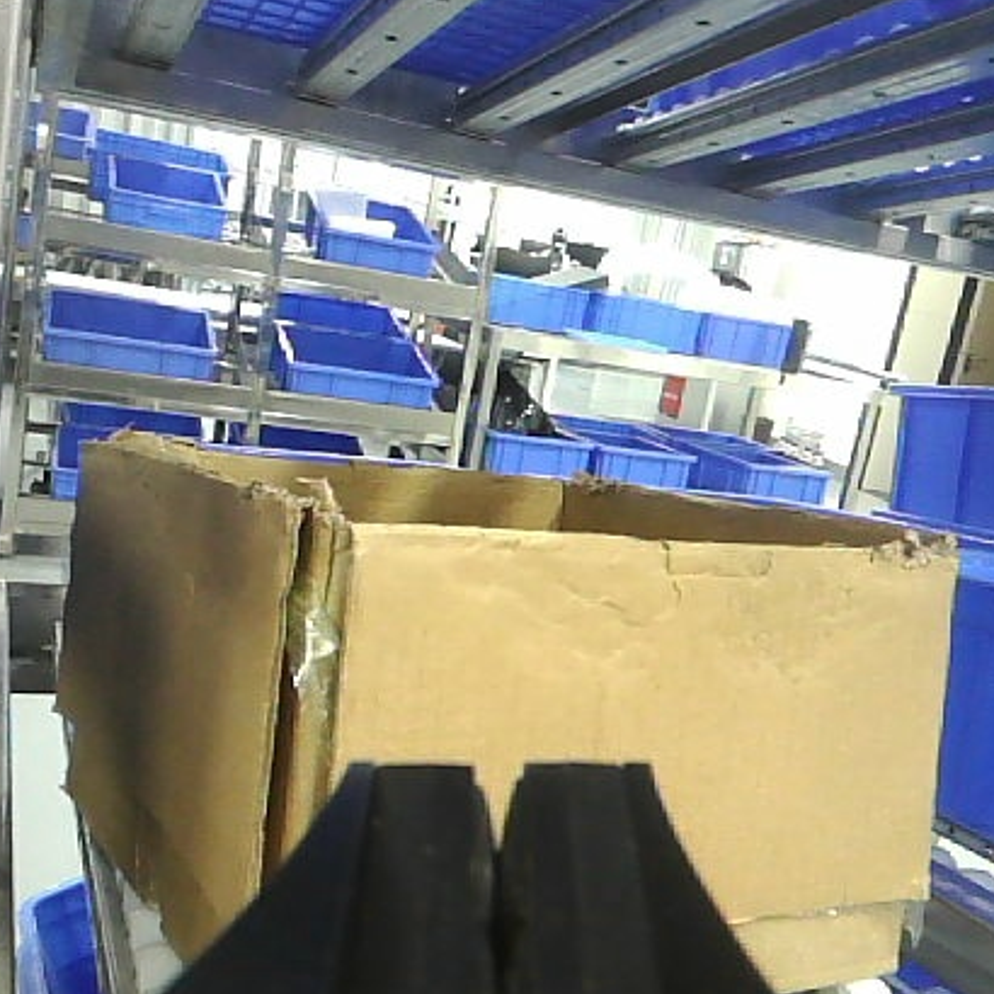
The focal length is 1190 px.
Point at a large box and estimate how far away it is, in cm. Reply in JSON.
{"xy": [626, 672], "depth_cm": 43.8}
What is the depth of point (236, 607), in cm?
40.9
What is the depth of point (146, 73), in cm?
92.6
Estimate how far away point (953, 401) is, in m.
1.11
